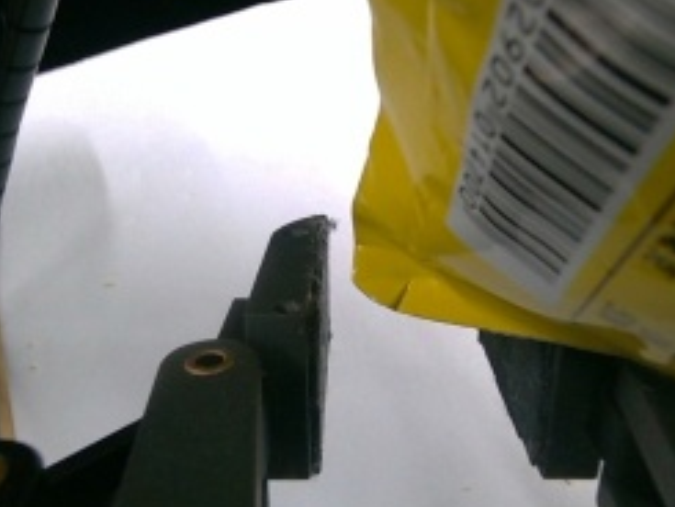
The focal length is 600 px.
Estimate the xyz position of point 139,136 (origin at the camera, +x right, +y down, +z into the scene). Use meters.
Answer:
(-0.100, -0.059, 0.305)

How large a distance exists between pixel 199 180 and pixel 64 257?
0.066 metres

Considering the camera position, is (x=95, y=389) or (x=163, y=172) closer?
(x=95, y=389)

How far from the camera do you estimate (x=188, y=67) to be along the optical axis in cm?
34.3

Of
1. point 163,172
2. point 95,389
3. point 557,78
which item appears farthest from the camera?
point 163,172

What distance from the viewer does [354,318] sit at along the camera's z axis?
0.218 meters

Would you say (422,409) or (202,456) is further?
(422,409)

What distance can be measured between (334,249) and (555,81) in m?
0.195

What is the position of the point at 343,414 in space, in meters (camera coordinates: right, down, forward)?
(0.002, 0.052, 0.194)

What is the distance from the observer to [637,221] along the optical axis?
5.0cm

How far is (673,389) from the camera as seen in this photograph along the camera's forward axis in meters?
0.067

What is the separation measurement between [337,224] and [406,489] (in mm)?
111

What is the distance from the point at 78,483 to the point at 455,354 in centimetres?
15.5

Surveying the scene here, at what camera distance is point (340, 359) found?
0.681ft

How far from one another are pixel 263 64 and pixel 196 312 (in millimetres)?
169

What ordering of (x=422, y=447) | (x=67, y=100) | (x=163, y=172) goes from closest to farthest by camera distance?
1. (x=422, y=447)
2. (x=163, y=172)
3. (x=67, y=100)

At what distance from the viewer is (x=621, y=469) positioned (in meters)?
0.074

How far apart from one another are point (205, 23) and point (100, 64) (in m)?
0.069

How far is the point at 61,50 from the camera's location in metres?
0.388

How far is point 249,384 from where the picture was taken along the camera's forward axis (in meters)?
0.070

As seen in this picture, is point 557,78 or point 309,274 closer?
point 557,78

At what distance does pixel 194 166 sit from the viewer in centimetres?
28.5

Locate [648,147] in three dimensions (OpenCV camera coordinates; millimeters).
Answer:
(24, -8, 44)
